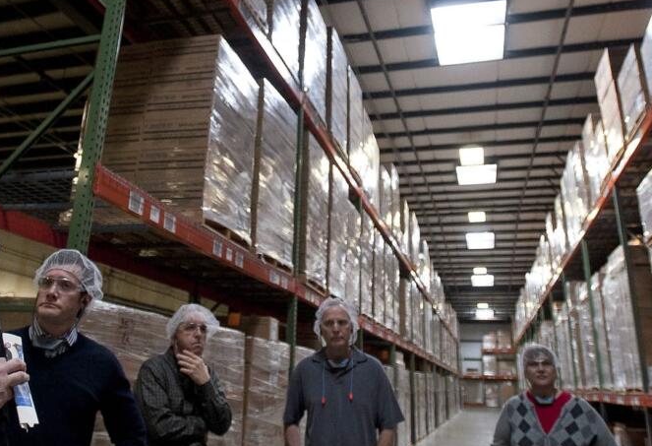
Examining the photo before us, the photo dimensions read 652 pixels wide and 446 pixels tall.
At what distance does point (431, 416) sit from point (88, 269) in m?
14.8

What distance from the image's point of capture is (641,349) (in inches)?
287

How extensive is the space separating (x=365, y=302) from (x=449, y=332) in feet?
52.2

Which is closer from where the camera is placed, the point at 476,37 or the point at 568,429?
the point at 568,429

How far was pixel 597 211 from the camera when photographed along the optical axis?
8297 mm

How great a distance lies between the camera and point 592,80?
1007cm

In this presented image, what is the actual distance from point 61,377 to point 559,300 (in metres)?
16.9

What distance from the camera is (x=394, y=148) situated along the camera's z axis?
12688 mm

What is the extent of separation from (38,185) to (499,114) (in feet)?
27.4

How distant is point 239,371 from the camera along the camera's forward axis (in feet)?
13.7

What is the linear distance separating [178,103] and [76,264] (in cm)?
193

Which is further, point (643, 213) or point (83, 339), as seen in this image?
point (643, 213)

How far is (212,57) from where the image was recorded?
3.94 metres

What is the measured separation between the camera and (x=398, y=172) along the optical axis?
13982mm

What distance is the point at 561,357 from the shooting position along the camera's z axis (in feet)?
49.3

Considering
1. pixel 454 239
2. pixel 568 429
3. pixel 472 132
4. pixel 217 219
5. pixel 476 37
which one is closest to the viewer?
pixel 568 429

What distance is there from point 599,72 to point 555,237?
6.33 metres

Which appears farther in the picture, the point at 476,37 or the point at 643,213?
the point at 476,37

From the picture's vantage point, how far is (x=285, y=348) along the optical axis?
509cm

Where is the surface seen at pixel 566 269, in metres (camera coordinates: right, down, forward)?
(4.99, 0.91, 12.58)

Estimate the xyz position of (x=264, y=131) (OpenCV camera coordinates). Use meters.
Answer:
(-0.51, -0.76, 4.75)

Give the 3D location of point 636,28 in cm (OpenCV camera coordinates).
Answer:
(455, -286, 847)

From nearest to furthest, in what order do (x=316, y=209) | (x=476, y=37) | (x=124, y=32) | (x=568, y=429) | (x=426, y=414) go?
(x=568, y=429) < (x=124, y=32) < (x=316, y=209) < (x=476, y=37) < (x=426, y=414)
